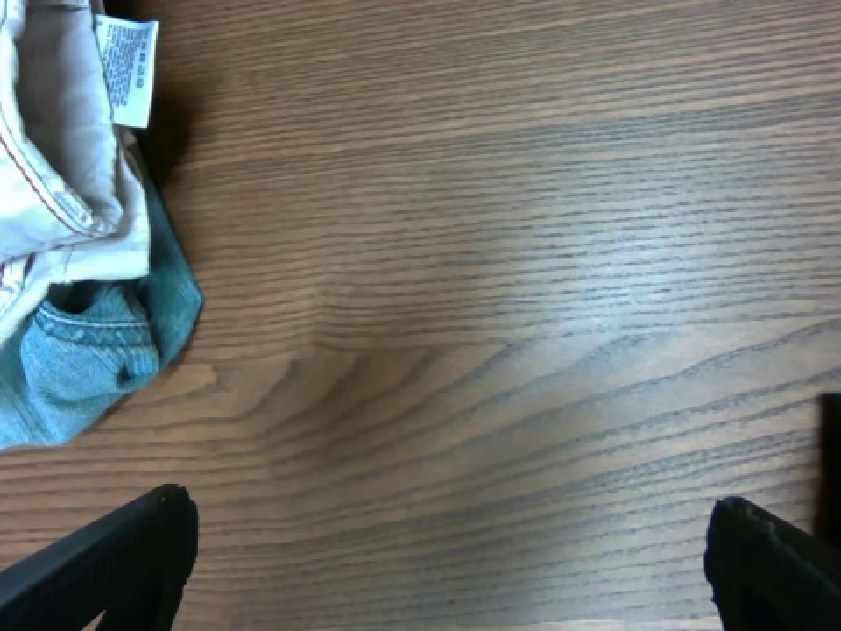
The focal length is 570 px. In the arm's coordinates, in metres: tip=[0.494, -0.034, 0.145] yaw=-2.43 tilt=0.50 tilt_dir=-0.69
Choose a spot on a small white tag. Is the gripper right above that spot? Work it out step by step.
Small white tag: pixel (125, 37)
Going straight down, the gripper lands at: (485, 409)
Offset right in the picture ≈ -0.123 m
Offset up in the picture ≈ 0.134 m
Picture right, in the arm's axes = (cos(yaw), sin(yaw)) = (cos(-2.43), sin(-2.43)) = (-0.757, -0.653)
Picture up, in the arm's axes = (-sin(yaw), cos(yaw)) = (0.653, -0.757)
Move = offset right × picture right + offset up × picture up = -0.123 × (-0.757, -0.653) + 0.134 × (0.653, -0.757) = (0.181, -0.021) m
Target = tip + move = (0.494, -0.034) + (0.181, -0.021) = (0.675, -0.055) m
Length of the move = √(0.181² + (-0.021)²) = 0.182 m
Lined up (within 0.02 m)? 0.182 ≥ 0.02, so no
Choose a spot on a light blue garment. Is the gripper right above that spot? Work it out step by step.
Light blue garment: pixel (109, 330)
Going straight down, the gripper lands at: (485, 409)
Offset right in the picture ≈ -0.134 m
Offset up in the picture ≈ 0.033 m
Picture right, in the arm's axes = (cos(yaw), sin(yaw)) = (cos(-2.43), sin(-2.43)) = (-0.757, -0.653)
Picture up, in the arm's axes = (-sin(yaw), cos(yaw)) = (0.653, -0.757)
Move = offset right × picture right + offset up × picture up = -0.134 × (-0.757, -0.653) + 0.033 × (0.653, -0.757) = (0.123, 0.063) m
Target = tip + move = (0.494, -0.034) + (0.123, 0.063) = (0.617, 0.029) m
Length of the move = √(0.123² + 0.063²) = 0.138 m
Lined up (within 0.02 m)? 0.138 ≥ 0.02, so no
